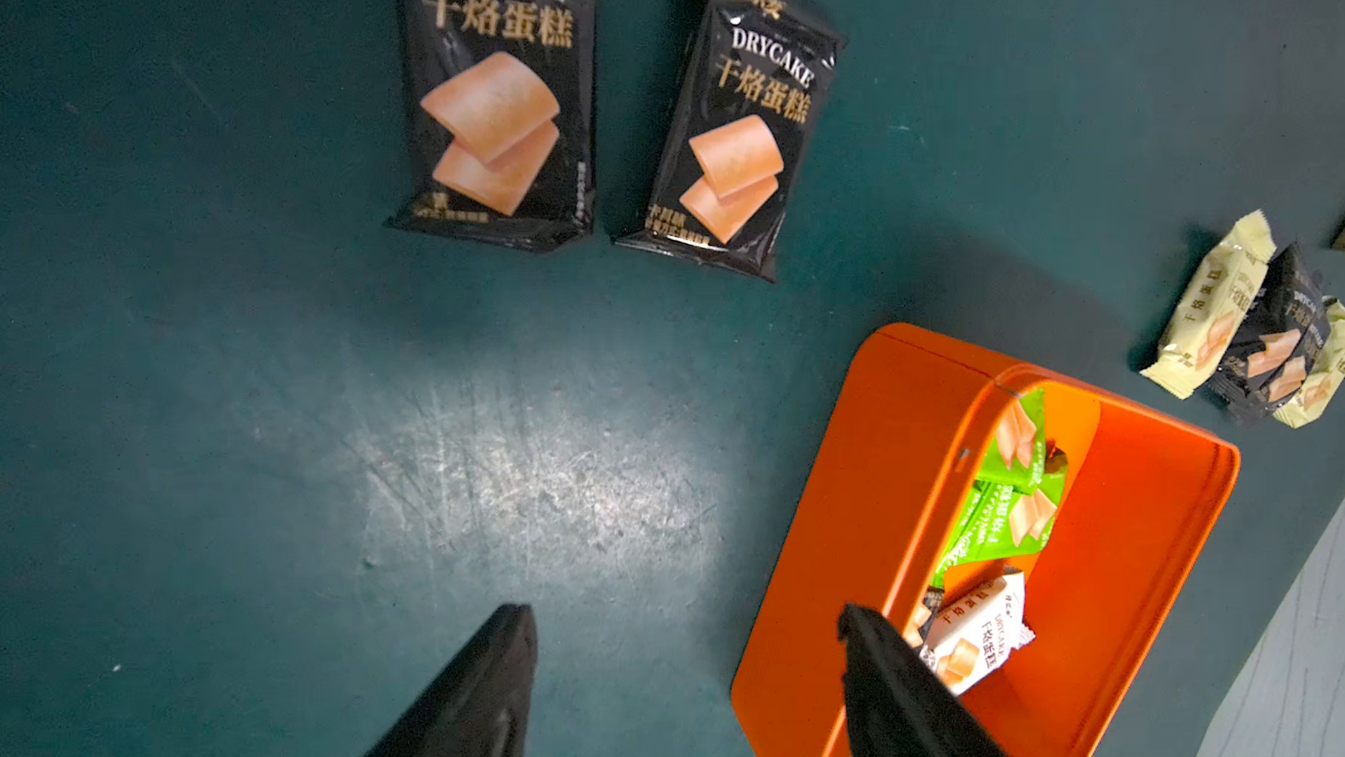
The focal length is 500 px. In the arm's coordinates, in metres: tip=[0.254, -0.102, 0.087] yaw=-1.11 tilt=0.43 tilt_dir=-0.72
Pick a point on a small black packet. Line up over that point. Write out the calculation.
Small black packet: pixel (1277, 342)
Going straight down, the gripper lands at: (597, 454)
Gap right in the image ≈ 0.380 m
Gap up in the image ≈ -0.002 m
Image right, in the arm's axes = (cos(yaw), sin(yaw)) = (cos(-1.11), sin(-1.11)) = (0.445, -0.896)
Image up, in the arm's axes = (-sin(yaw), cos(yaw)) = (0.896, 0.445)
Move = gap right * image right + gap up * image up = 0.380 * (0.445, -0.896) + (-0.002) * (0.896, 0.445) = (0.167, -0.341) m
Target = tip + move = (0.254, -0.102) + (0.167, -0.341) = (0.421, -0.443) m
Distance to move = sqrt(0.167^2 + (-0.341)^2) = 0.380 m
Lined up to begin with (within 0.02 m)? 0.380 >= 0.02, so no
